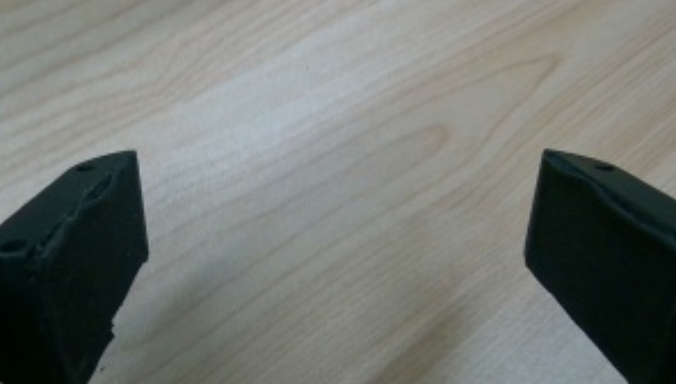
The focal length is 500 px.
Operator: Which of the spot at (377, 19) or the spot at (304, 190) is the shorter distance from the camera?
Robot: The spot at (304, 190).
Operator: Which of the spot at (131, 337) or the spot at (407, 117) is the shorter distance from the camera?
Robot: The spot at (131, 337).
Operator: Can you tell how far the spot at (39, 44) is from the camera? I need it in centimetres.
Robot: 14.0 centimeters.
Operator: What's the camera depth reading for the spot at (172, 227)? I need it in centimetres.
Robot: 12.3 centimeters.
